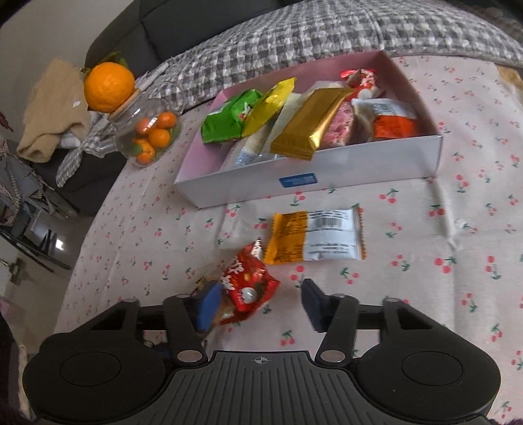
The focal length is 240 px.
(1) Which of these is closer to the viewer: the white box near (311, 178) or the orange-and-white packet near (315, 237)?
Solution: Depth-wise, of the white box near (311, 178) and the orange-and-white packet near (315, 237), the nearer is the orange-and-white packet.
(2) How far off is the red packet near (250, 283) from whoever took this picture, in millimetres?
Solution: The distance from the camera to the red packet near (250, 283) is 154 mm.
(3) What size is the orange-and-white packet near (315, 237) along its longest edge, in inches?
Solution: Based on the photo, the length of the orange-and-white packet near (315, 237) is estimated at 2.8 in.
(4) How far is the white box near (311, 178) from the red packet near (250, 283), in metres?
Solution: The distance of the white box near (311, 178) from the red packet near (250, 283) is about 0.100 m.
